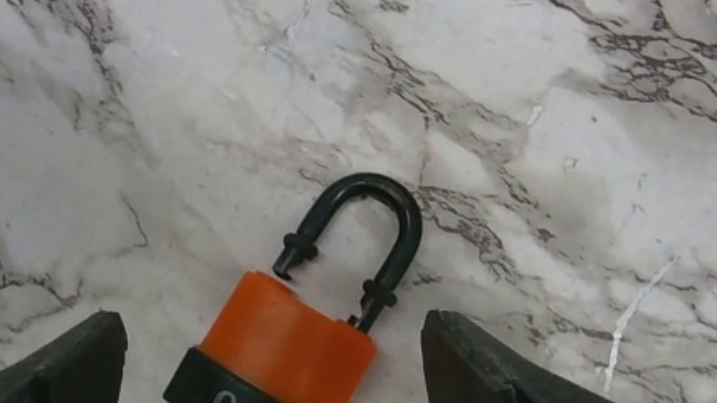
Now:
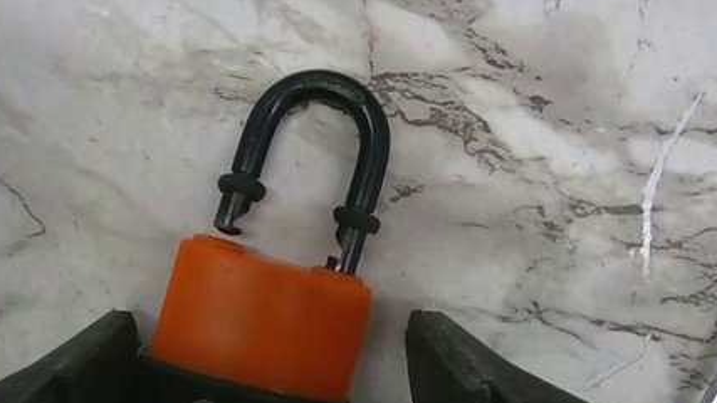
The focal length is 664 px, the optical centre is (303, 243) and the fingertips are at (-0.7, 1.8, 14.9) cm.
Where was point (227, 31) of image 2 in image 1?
[318, 129]
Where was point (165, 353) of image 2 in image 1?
[210, 350]
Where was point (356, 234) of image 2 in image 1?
[376, 303]
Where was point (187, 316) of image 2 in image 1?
[233, 327]
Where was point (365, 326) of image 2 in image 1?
[365, 374]
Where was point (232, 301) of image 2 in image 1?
[270, 325]
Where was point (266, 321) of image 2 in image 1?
[291, 347]
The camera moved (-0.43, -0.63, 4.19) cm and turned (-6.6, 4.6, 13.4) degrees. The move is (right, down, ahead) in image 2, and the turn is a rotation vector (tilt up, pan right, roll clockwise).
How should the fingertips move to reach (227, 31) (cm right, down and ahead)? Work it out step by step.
Match in image 1: (318, 129)
Lens distortion: small, but the point shifts too little to triangulate reliably
Depth ≈ 14.7 cm
Right of the camera = (x − centre x) × depth / focal length = (227 − 303) × 14.7 / 664 = -1.7 cm
Down from the camera = (y − centre y) × depth / focal length = (31 − 243) × 14.7 / 664 = -4.7 cm
Offset = (right, down, depth) − fingertips = (-1.7, -4.7, 14.7) − (-0.7, 1.8, 14.9) = (-1.0, -6.5, -0.2) cm
Would closing now pinch that exact spot? no
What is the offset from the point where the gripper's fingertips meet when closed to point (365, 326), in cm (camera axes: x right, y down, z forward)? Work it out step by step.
Match in image 1: (365, 374)
Lens distortion: small
Without the rotation = (365, 374) rotated by (6.6, -4.6, -13.4) degrees = (331, 285)
Shift in y = 285 − 326 = -41 px
Pixels from centre = 285 − 243 = 42 px
Depth = (focal length × move down − pixels from centre × move ahead) / shift = (664 × (-0.63) − 42 × 4.19) / (-41) = (-418.32 − 175.98) / (-41) = -594.3 / (-41) = 14.5 cm
Right of the camera = (x − centre x) × depth / focal length = (365 − 303) × 14.5 / 664 = 1.4 cm
Down from the camera = (y − centre y) × depth / focal length = (326 − 243) × 14.5 / 664 = 1.8 cm
Offset = (right, down, depth) − fingertips = (1.4, 1.8, 14.5) − (-0.7, 1.8, 14.9) = (2.1, 0.0, -0.4) cm
Would closing now pinch that exact spot? maybe
